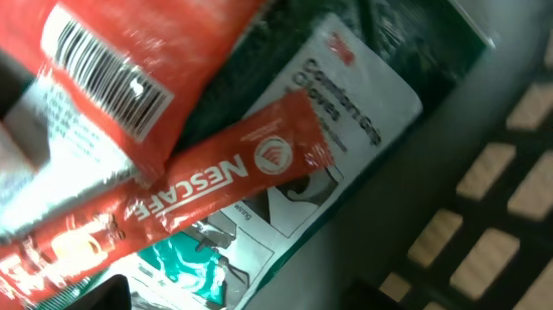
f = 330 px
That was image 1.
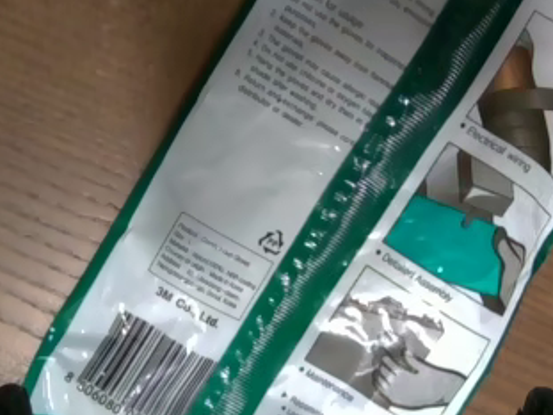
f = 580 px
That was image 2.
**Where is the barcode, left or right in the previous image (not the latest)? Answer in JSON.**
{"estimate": "left"}

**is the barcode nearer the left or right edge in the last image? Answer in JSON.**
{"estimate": "left"}

